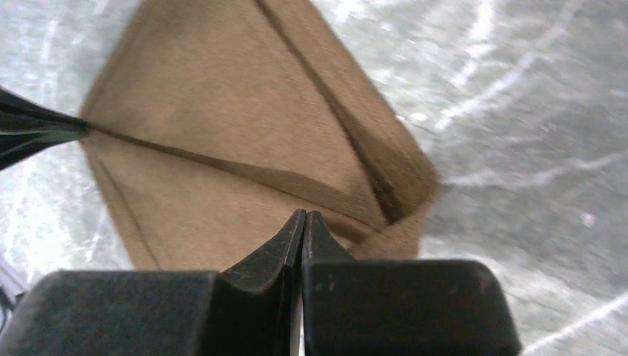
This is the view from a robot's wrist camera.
Q: Please estimate the fingertips' distance from the brown napkin at 249,131.
Options: 4.9 cm | 8.6 cm
A: 8.6 cm
